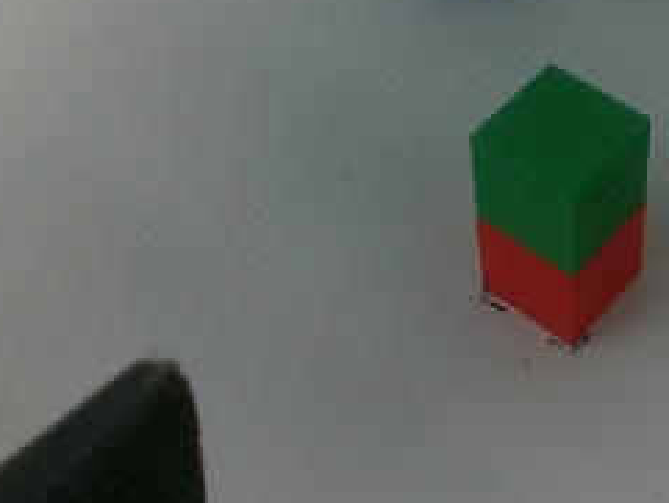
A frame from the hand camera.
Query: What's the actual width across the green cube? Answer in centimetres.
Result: 6.9 centimetres, roughly.
